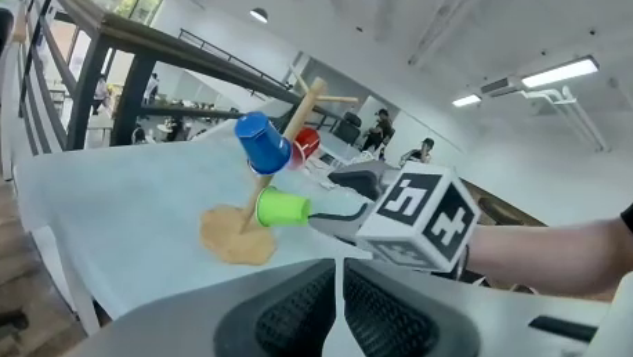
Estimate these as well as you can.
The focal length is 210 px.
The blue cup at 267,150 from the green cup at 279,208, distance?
~11.1 cm.

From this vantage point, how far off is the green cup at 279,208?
~33.7 cm.

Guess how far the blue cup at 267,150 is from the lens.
~28.1 cm.

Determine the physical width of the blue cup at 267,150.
~5.2 cm.

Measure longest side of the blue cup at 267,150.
~9.3 cm.

